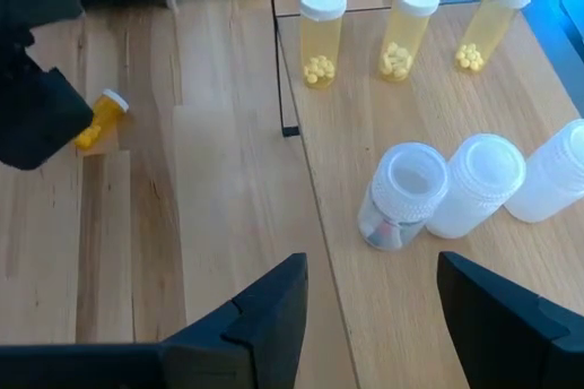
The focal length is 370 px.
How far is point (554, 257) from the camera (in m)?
0.22
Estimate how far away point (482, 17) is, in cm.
23.0
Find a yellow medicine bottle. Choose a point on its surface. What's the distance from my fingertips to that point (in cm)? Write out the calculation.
Where the fingertips would meet: pixel (378, 266), depth ≈ 10.9 cm
Yellow medicine bottle: pixel (317, 20), depth ≈ 19.9 cm
Forward = object depth - fingertip depth = 19.9 - 10.9 = 9.0 cm
Right of the fingertips ≈ -2.4 cm
Down from the fingertips ≈ -11.8 cm
Total distance = √(forward² + right² + down²) = √(9.0² + (-2.4)² + (-11.8)²) = 15.0 cm
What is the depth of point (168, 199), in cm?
35.6
